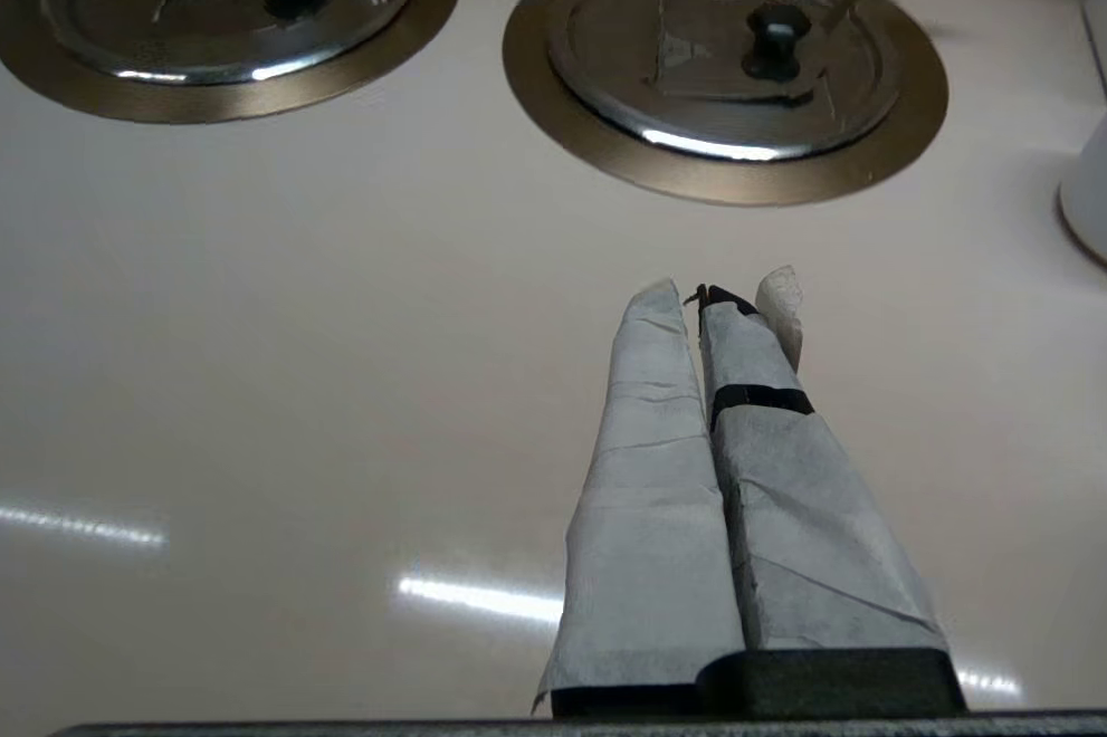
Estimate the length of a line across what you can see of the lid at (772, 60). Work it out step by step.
Physical span: about 22.9 cm
Opposite edges: (548, 34), (897, 75)
Apparent span = sqrt((897 - 548)^2 + (75 - 34)^2) = 351 px
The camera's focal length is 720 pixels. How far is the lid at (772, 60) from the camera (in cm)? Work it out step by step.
Distance from the camera = focal length * physical span / apparent span = 720 * 22.9 / 351 = 47.0 cm
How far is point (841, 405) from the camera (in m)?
0.33
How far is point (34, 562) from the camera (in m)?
0.27
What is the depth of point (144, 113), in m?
0.42
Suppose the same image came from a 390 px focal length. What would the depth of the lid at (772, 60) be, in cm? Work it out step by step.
Distance from the camera = focal length * physical span / apparent span = 390 * 22.9 / 351 = 25.4 cm
